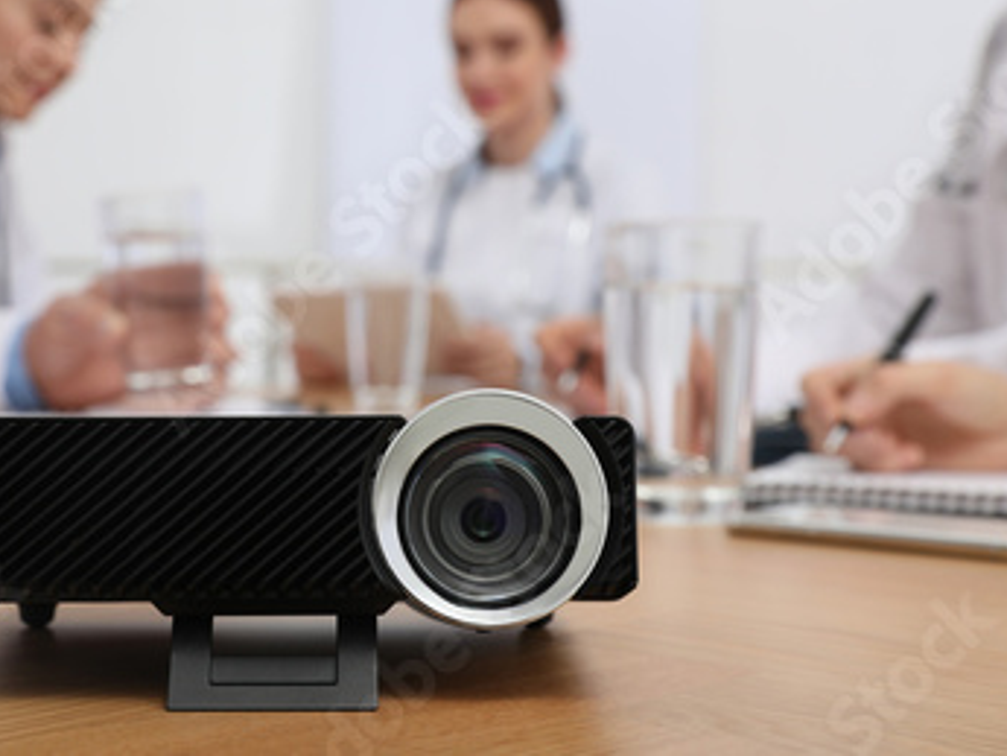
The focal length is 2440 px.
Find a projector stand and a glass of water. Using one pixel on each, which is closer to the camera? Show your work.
Projector stand: pixel (272, 672), depth ≈ 70.9 cm
Glass of water: pixel (684, 357), depth ≈ 115.6 cm
Compare the depths: 70.9 < 115.6
Answer: projector stand
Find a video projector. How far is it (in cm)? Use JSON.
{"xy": [272, 523], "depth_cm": 70.8}
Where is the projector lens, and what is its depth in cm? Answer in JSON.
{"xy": [488, 509], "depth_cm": 70.0}
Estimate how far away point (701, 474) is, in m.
1.14
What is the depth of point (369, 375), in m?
1.94
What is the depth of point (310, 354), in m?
2.27
